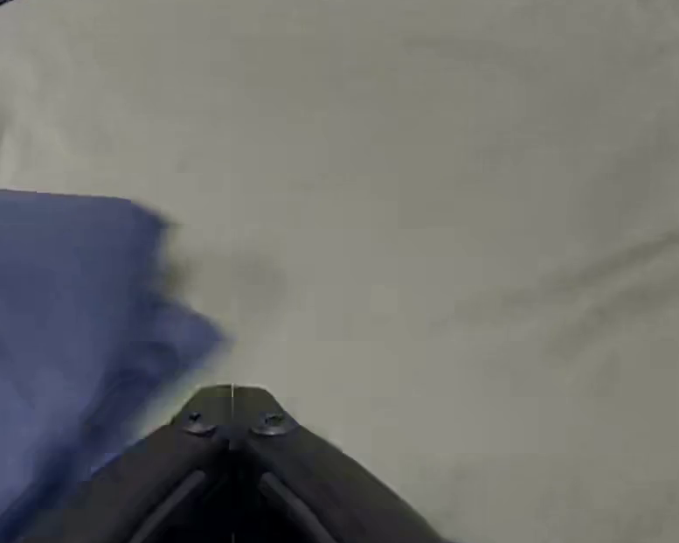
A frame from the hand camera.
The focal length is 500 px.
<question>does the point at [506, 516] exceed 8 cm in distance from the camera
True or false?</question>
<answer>true</answer>
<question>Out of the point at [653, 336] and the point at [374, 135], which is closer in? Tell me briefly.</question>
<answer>That's the point at [653, 336].</answer>
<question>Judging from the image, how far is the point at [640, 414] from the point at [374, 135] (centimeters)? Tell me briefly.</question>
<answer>That's roughly 16.7 cm.</answer>
